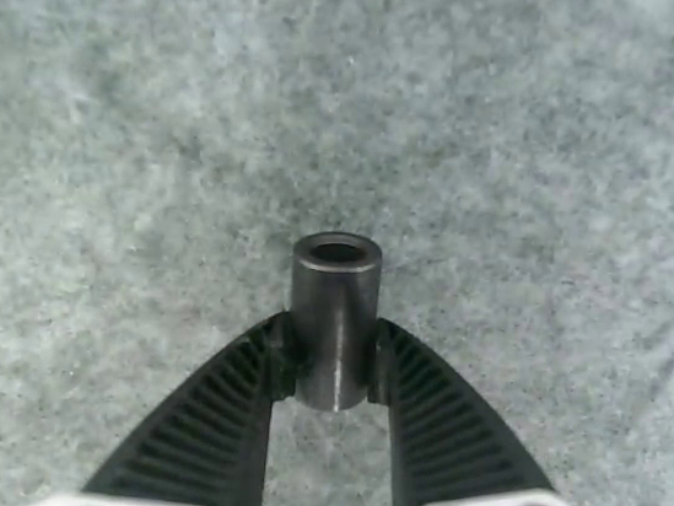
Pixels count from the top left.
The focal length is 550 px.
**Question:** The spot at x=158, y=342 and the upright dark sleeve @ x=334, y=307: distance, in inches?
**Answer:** The direct distance between the spot at x=158, y=342 and the upright dark sleeve @ x=334, y=307 works out to 2 in.

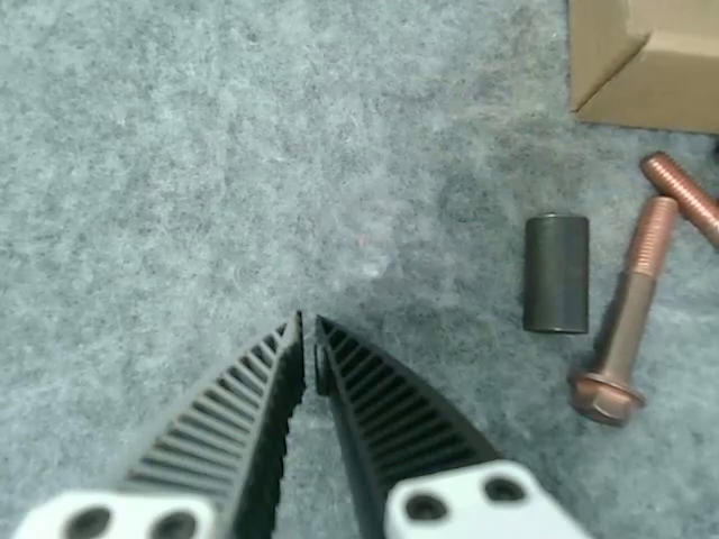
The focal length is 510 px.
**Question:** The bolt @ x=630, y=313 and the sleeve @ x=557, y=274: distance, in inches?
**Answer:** The direct distance between the bolt @ x=630, y=313 and the sleeve @ x=557, y=274 works out to 1 in.

